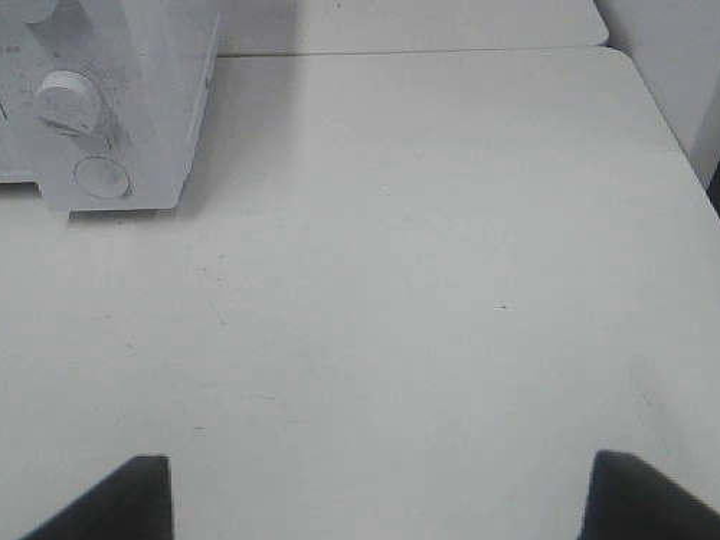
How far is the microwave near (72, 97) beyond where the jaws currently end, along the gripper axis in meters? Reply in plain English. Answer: Approximately 0.360 m.
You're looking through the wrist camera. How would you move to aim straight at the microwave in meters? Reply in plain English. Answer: Jog 0.177 m left and 0.041 m up.
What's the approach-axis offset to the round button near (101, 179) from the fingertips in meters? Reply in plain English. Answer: 0.408 m along the approach axis.
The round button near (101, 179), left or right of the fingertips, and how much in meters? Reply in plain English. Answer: Approximately 0.185 m left.
